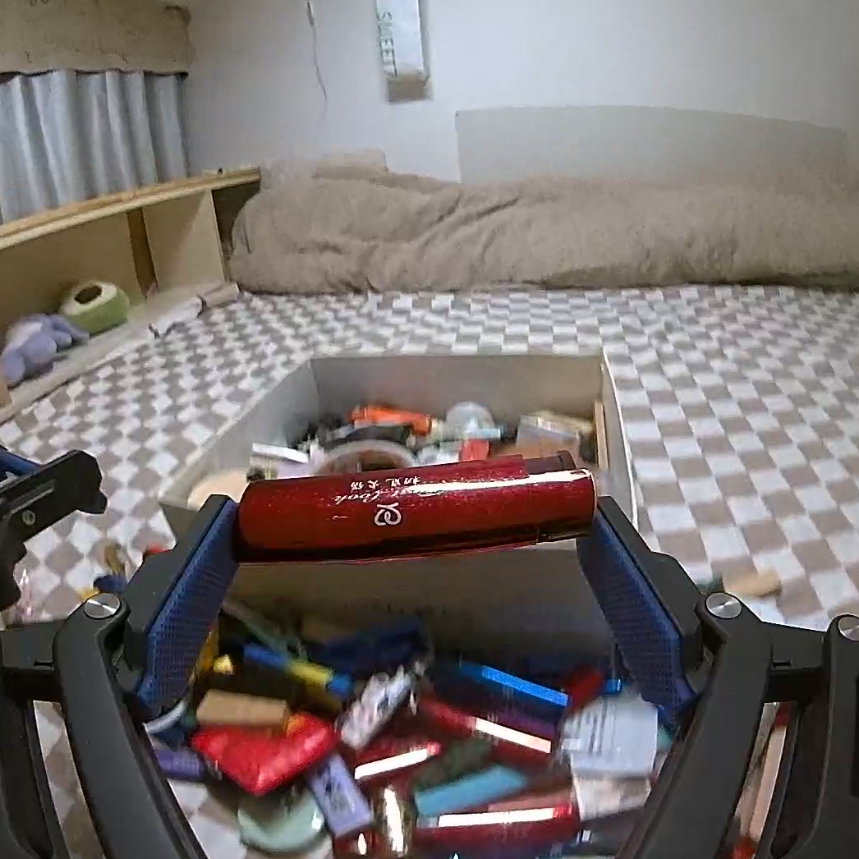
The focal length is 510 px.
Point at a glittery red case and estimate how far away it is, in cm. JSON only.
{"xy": [417, 510], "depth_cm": 10.1}
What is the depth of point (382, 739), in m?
0.229
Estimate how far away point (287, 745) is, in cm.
21.1
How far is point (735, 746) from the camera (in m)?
0.040
